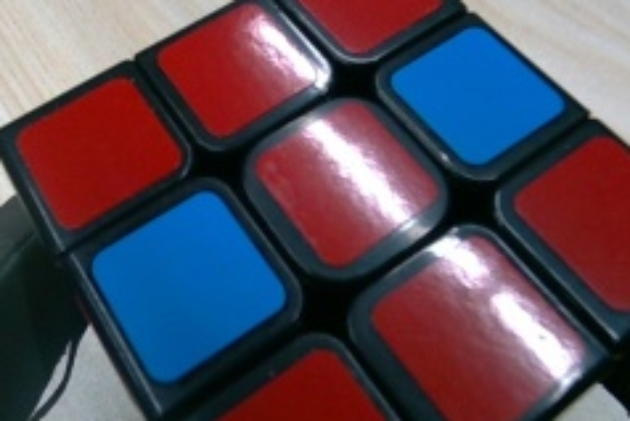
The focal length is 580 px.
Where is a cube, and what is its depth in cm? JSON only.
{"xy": [363, 210], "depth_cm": 6.2}
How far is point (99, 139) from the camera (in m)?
0.068
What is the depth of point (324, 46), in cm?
7.1
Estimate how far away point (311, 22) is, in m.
0.072
